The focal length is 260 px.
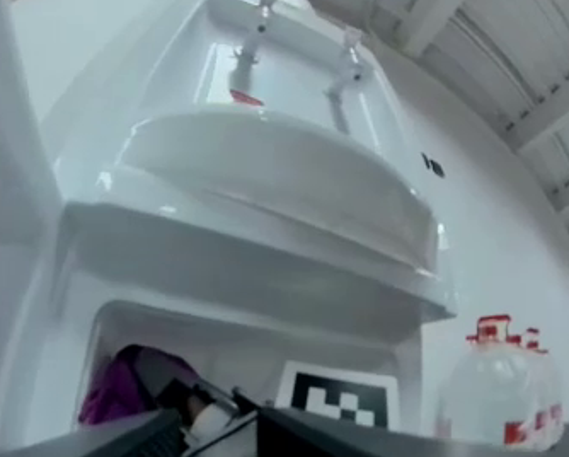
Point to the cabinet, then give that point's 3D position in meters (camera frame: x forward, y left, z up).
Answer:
[218, 345], at (0.140, 0.037, -0.070)

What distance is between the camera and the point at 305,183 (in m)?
0.134

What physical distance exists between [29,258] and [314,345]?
0.175 meters

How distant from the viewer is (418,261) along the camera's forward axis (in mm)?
182

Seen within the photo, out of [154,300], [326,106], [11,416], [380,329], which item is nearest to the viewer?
[11,416]

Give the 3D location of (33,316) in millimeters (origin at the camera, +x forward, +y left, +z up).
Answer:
(70, 105, -34)

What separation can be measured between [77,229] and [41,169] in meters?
0.043

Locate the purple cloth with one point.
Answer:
(126, 386)

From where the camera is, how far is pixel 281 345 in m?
0.159

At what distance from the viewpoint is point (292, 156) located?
0.128 metres

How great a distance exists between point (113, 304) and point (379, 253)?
159mm

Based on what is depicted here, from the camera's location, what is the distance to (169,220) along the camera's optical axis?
0.106 meters

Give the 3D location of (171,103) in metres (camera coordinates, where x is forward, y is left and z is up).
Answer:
(0.173, 0.076, 0.096)

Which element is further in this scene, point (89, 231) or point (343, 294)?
point (343, 294)

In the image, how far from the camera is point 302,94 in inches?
11.14

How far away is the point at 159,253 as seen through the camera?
11.7cm

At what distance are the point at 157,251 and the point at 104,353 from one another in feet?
0.214

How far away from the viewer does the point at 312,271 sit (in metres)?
0.143

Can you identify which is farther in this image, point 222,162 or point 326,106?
point 326,106
